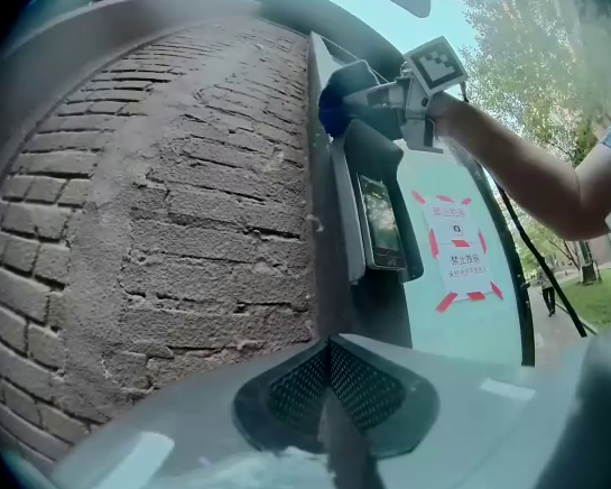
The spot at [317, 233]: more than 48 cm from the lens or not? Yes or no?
no
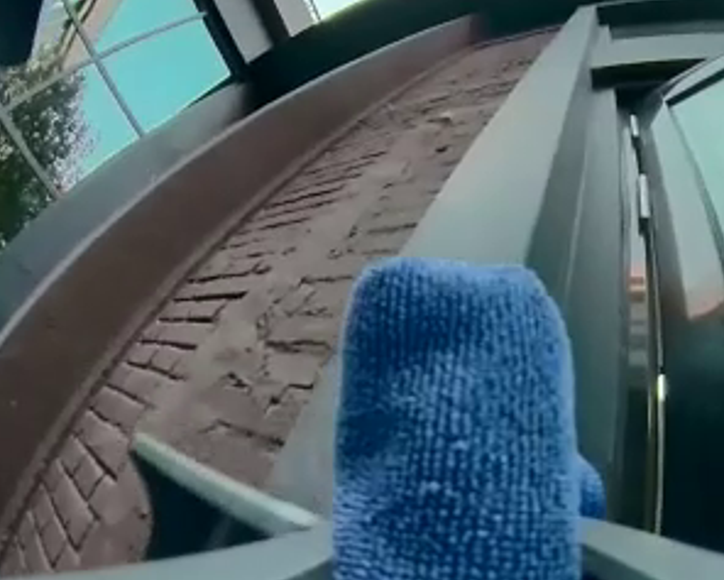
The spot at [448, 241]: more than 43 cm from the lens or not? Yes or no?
no
